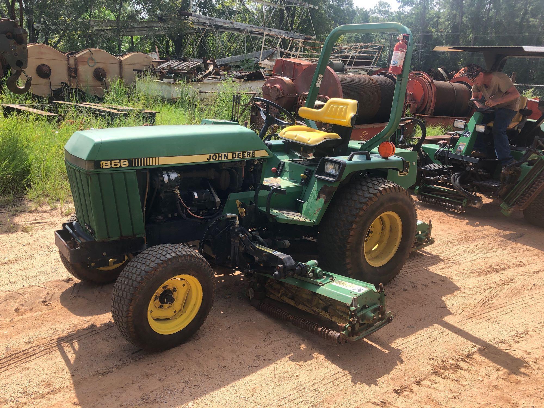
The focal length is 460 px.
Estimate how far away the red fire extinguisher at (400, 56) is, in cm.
380.5
